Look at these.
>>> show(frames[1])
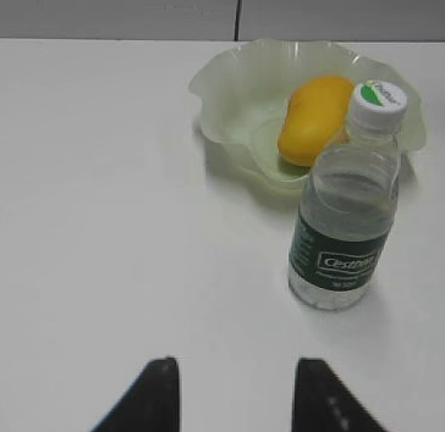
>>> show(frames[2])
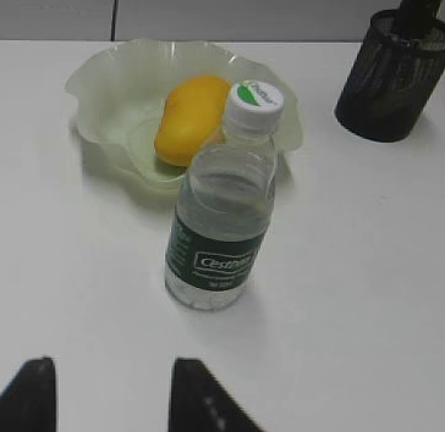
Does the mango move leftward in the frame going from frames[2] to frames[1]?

no

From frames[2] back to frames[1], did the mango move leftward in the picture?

no

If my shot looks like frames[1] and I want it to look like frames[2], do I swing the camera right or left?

right

